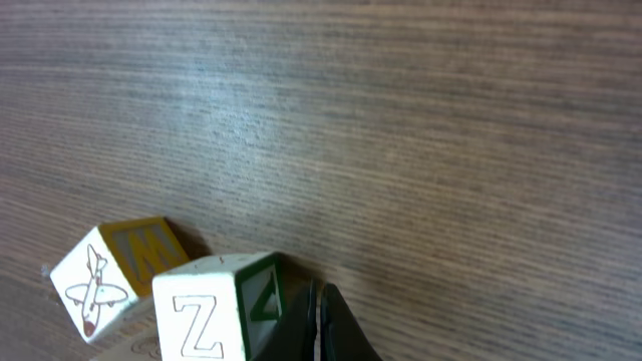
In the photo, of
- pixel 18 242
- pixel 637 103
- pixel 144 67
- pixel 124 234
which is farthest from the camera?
pixel 18 242

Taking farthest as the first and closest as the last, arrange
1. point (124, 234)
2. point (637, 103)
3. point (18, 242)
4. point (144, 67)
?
point (18, 242), point (144, 67), point (124, 234), point (637, 103)

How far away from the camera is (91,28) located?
14.6 centimetres

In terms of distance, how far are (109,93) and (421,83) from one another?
13.2 cm

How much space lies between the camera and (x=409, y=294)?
0.105m

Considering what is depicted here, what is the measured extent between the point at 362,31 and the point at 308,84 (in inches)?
0.98

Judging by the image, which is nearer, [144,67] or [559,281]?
[559,281]

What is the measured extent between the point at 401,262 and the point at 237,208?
6.3 cm

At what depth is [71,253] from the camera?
11.0cm

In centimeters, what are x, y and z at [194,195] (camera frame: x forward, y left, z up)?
(13.0, 5.0, -0.6)

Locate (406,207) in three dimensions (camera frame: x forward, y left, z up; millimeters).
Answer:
(105, -29, -9)

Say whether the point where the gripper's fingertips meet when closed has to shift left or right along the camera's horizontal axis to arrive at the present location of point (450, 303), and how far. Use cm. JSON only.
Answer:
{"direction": "right", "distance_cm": 4.2}

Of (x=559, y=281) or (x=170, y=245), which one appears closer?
(x=559, y=281)

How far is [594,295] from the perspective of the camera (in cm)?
8.9

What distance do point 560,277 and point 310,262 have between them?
76 mm

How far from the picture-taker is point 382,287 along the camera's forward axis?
0.108 m

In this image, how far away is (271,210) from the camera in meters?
0.120

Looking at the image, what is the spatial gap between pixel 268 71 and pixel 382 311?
9.3cm

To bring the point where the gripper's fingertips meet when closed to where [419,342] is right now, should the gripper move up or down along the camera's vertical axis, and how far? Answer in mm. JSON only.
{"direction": "down", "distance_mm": 18}

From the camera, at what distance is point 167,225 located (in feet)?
0.435

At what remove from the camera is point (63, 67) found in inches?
5.97

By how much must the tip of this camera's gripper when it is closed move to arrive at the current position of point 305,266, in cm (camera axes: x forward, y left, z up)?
(2.1, 0.4, 0.4)

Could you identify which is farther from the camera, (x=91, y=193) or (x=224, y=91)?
(x=91, y=193)

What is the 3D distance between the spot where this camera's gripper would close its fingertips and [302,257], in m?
0.023

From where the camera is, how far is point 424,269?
0.104 meters

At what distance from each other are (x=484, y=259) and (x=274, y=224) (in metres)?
0.070

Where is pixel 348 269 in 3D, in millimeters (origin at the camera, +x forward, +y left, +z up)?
(111, -10, -31)
